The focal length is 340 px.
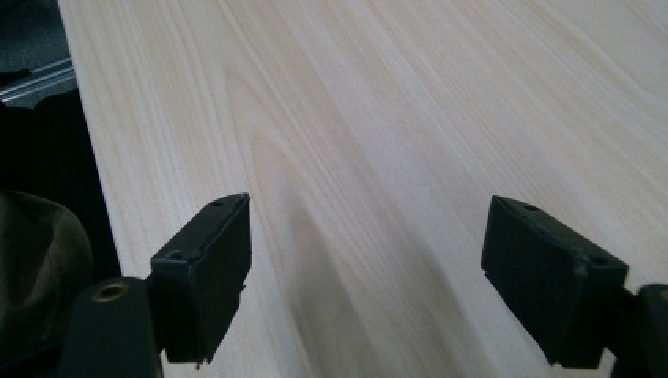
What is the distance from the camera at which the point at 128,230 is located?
0.445 ft

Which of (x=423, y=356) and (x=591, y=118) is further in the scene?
(x=591, y=118)

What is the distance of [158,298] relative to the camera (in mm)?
64

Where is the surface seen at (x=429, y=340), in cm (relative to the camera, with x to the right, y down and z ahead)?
(3.2, 5.1, 11.5)

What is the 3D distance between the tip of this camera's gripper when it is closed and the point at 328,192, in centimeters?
2.8

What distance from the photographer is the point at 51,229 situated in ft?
0.749

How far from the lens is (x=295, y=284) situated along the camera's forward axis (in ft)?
0.410

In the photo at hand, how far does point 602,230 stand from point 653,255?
17mm

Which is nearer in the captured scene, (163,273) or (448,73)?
(163,273)

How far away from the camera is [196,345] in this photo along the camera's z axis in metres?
0.066

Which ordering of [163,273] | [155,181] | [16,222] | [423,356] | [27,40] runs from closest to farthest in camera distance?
[163,273] → [423,356] → [155,181] → [16,222] → [27,40]

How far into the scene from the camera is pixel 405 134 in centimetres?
14.7

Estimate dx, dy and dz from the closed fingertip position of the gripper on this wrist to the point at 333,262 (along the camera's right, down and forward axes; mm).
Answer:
(-9, 21, 15)

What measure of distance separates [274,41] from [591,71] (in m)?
0.148

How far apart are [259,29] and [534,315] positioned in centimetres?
17.0

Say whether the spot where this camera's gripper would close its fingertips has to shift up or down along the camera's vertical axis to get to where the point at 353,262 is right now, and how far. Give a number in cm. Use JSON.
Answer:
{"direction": "down", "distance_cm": 2.1}

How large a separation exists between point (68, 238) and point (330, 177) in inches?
7.97

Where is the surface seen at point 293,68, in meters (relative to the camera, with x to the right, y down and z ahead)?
(-0.019, -0.058, 0.164)

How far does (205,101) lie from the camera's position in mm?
159

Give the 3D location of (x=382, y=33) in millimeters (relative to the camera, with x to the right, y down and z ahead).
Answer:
(24, -77, 169)

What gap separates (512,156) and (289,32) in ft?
0.399

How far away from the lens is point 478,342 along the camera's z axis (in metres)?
0.114

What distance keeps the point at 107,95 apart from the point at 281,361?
145mm

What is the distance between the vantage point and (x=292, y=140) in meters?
0.148

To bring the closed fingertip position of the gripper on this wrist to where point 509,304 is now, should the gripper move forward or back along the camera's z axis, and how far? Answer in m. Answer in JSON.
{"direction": "back", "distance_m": 0.026}

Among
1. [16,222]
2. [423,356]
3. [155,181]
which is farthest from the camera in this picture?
[16,222]
